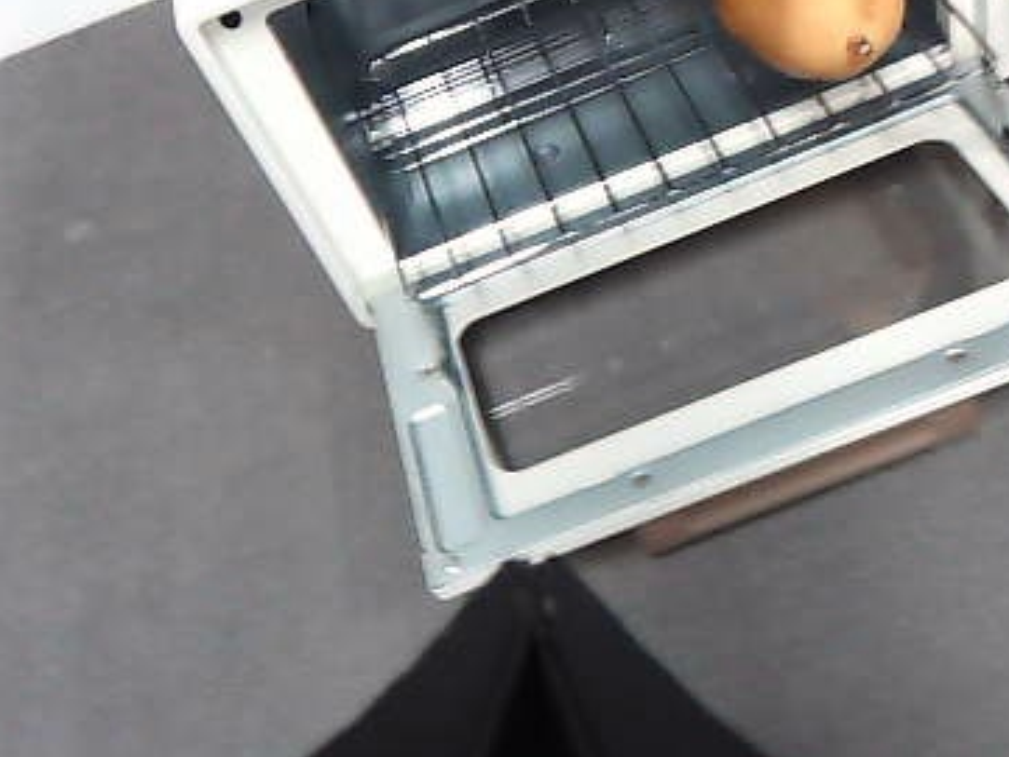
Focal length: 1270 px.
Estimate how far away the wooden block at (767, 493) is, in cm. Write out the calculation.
Actual size ~ 14.0 cm
Endpoints: (641, 543), (979, 410)
Size in the image = sqrt((979 - 641)**2 + (543 - 410)**2) = 363 px
Distance = focal length * actual size / size in the image = 1270 * 14.0 / 363 = 49.0 cm
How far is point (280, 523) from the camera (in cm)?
55.5
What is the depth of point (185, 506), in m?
0.577
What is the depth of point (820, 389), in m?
0.462
